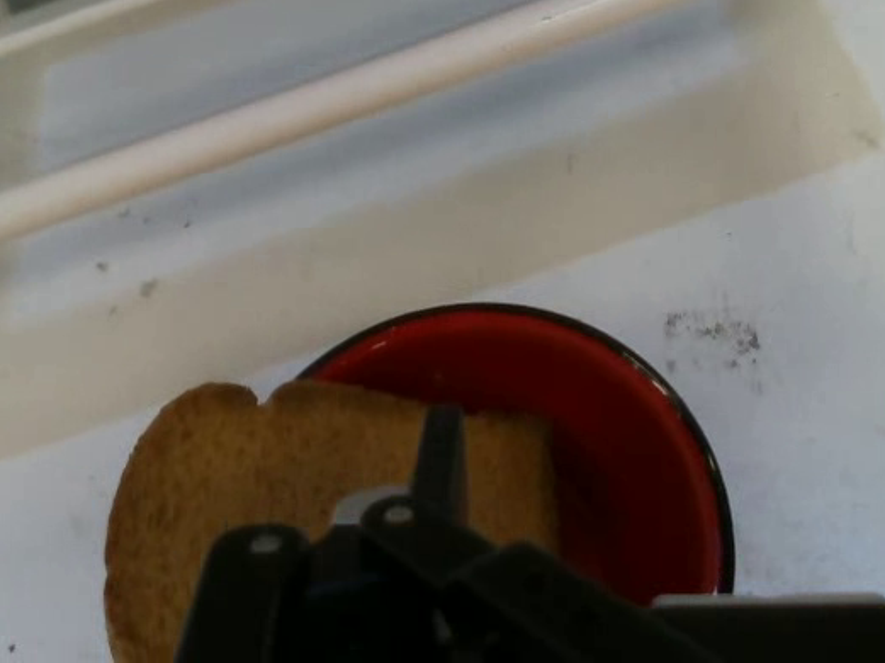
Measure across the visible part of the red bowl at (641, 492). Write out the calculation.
True size ≈ 12.6 cm
Edges: (400, 316), (732, 550)
Size in the image = √((732 - 400)² + (550 - 316)²) = 406 px
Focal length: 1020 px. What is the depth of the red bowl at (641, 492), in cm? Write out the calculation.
Distance = focal length · true size / size in the image = 1020 · 12.6 / 406 = 31.7 cm
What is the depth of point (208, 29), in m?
0.53
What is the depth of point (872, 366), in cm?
35.7
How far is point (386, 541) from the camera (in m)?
0.12
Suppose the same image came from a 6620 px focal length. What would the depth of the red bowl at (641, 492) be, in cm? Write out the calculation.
Distance = focal length · true size / size in the image = 6620 · 12.6 / 406 = 205.4 cm
